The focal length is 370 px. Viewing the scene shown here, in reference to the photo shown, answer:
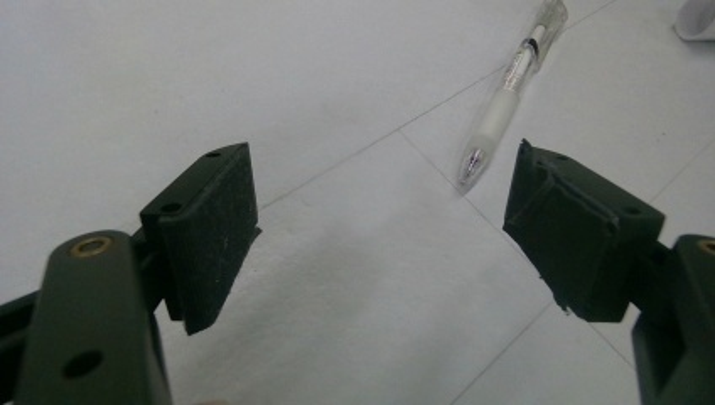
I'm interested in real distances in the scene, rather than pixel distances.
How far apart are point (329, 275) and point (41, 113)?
0.142 meters

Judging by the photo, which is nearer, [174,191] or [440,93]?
[174,191]

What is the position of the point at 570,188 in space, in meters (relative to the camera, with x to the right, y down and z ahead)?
(0.047, -0.003, 0.080)

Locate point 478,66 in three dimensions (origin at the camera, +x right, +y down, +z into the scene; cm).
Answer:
(6.2, -7.0, 18.8)

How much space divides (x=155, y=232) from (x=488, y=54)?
183 mm

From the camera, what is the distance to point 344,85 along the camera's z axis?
17.6cm

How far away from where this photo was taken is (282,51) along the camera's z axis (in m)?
0.184

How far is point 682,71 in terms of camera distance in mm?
197

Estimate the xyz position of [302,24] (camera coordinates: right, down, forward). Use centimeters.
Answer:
(-2.9, -9.5, 19.4)

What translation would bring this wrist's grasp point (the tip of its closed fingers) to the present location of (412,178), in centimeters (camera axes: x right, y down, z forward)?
(1.8, -0.6, 4.6)

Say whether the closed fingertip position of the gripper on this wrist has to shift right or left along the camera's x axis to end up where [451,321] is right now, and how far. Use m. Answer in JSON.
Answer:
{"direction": "right", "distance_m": 0.028}

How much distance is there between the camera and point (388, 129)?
0.165 metres

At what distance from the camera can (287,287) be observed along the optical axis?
0.128 meters

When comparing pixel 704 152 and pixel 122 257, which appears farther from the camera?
pixel 704 152

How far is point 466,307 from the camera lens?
12.9 cm

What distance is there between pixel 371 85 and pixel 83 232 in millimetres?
134

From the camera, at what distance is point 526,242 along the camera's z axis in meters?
0.097

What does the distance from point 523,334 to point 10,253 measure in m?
0.180

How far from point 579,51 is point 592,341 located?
15.5 centimetres

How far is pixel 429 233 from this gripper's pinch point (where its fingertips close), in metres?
0.045

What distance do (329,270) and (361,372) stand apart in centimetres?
3.5

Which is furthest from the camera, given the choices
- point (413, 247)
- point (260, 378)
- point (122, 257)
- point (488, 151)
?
point (488, 151)

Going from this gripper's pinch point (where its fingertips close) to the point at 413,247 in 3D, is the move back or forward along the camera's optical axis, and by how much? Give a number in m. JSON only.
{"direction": "forward", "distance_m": 0.031}

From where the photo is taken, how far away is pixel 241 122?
0.527ft

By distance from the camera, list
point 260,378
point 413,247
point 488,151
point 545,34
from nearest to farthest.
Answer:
point 260,378 < point 413,247 < point 488,151 < point 545,34

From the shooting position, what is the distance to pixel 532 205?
9.3 cm

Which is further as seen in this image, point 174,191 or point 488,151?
point 488,151
